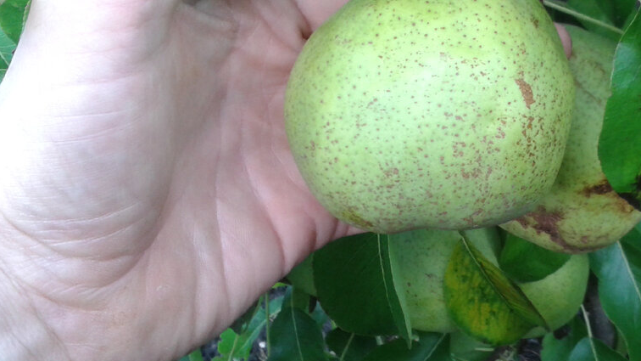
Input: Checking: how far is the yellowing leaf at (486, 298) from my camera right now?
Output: 47.5 centimetres
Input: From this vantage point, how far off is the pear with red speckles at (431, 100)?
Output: 36.5 centimetres
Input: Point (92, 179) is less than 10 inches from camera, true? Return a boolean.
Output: false
